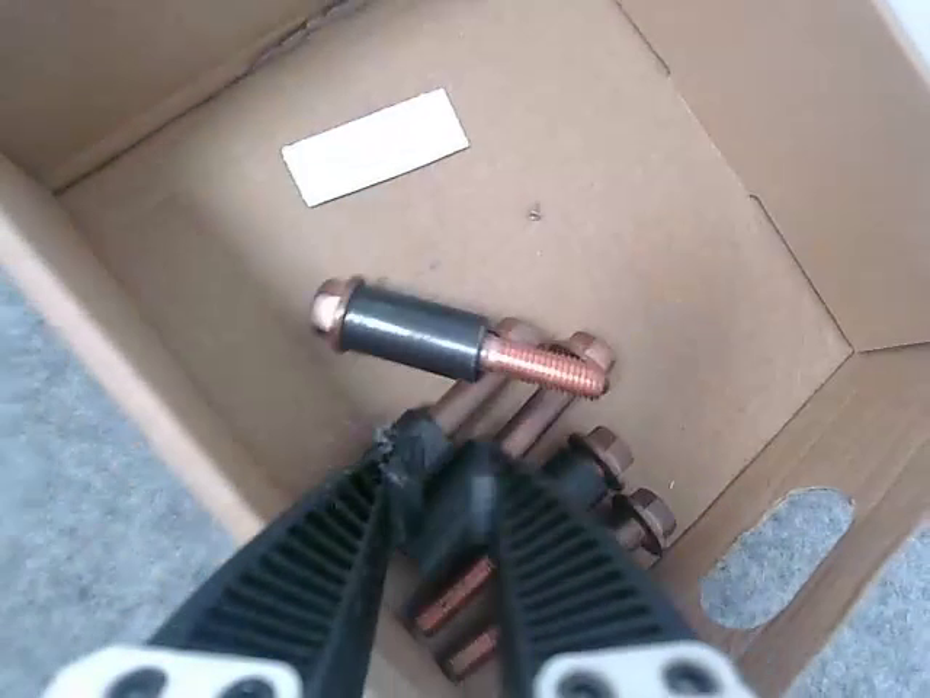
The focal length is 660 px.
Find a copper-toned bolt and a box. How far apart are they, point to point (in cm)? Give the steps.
Copper-toned bolt: pixel (647, 519), depth ≈ 18.5 cm
Box: pixel (715, 160), depth ≈ 22.1 cm
Difference in the image plane ≈ 11.5 cm
Depth difference = 22.1 - 18.5 = 3.6 cm
Total distance = sqrt(difference in the image plane^2 + depth difference^2) = sqrt(11.5^2 + 3.6^2) = 12.1 cm
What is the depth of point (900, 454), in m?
0.181
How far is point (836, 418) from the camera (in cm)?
21.1
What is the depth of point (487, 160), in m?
0.194
